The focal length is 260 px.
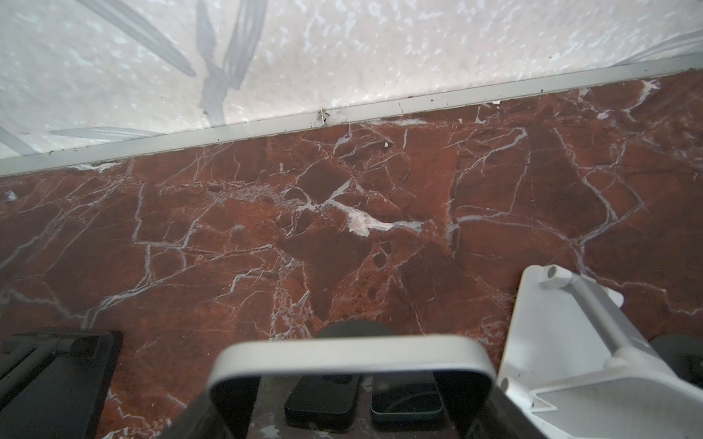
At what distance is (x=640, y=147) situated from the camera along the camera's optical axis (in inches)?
9.89

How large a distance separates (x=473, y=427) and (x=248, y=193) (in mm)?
226

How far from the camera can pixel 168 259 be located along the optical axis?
21.9 centimetres

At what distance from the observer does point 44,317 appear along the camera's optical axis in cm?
20.4

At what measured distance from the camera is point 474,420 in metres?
0.063

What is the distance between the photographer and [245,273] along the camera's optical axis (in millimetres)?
214

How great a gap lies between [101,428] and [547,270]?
0.336 metres

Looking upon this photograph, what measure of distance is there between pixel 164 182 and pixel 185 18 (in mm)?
131

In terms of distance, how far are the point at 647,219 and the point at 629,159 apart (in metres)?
0.056

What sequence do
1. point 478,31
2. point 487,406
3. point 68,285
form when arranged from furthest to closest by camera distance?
1. point 478,31
2. point 68,285
3. point 487,406

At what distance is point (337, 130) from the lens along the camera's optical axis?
262 millimetres

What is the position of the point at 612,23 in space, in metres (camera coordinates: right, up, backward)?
(0.261, 0.185, -0.264)

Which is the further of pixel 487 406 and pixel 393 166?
pixel 393 166

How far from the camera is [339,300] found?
0.206m

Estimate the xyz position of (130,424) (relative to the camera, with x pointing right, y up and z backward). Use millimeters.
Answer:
(-153, -133, -180)

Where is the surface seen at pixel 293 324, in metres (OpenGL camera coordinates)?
(-0.045, -0.075, -0.201)

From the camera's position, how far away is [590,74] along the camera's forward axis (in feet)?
0.975

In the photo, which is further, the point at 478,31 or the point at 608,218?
the point at 478,31

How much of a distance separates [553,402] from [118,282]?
0.314 meters

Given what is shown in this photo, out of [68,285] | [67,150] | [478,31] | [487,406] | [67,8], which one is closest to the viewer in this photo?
[487,406]

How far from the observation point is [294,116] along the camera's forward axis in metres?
0.284

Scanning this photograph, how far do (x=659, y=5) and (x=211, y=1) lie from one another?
1.339 feet

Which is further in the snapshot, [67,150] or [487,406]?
[67,150]
